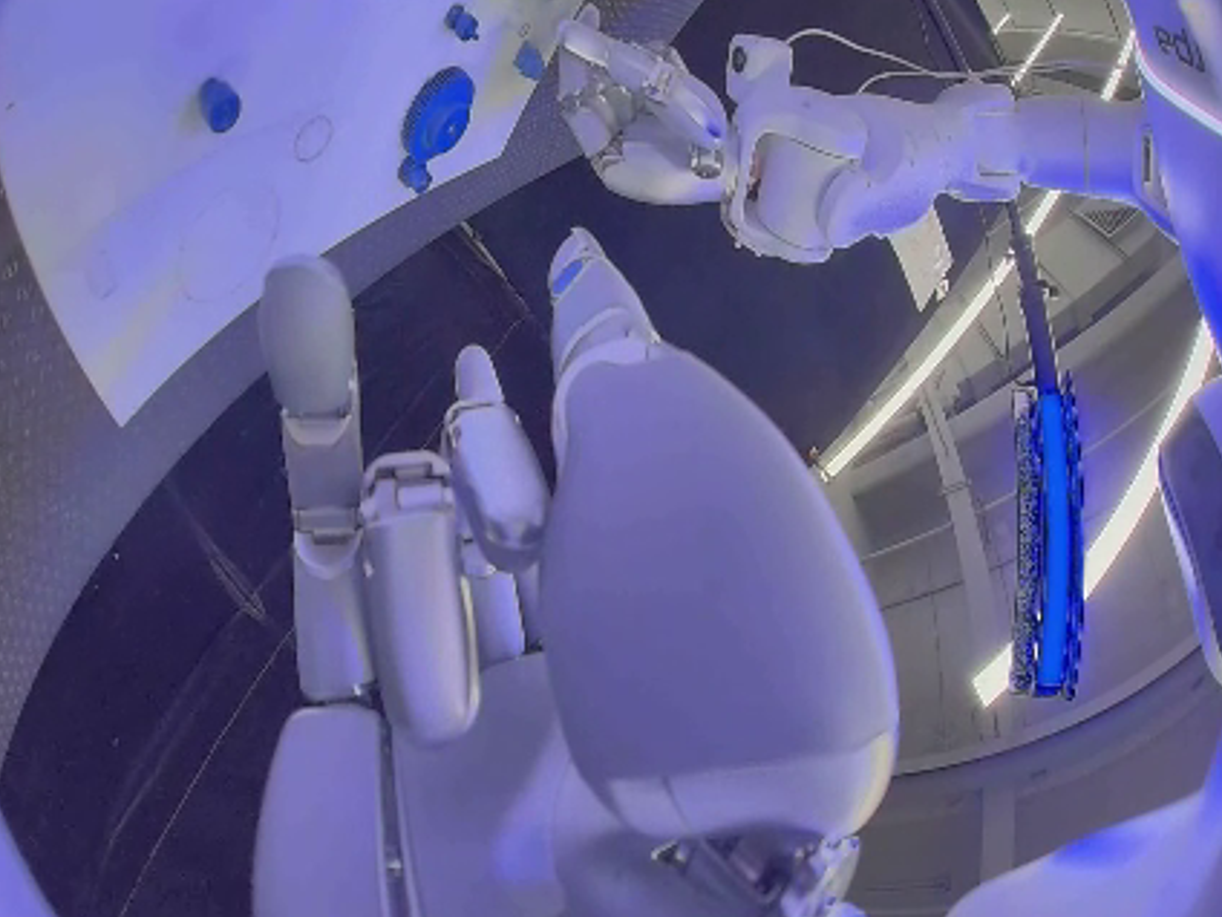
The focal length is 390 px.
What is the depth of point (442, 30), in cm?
18.2
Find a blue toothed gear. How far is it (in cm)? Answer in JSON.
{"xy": [439, 113], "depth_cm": 22.2}
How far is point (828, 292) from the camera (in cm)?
101.4
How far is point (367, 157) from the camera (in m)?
0.212
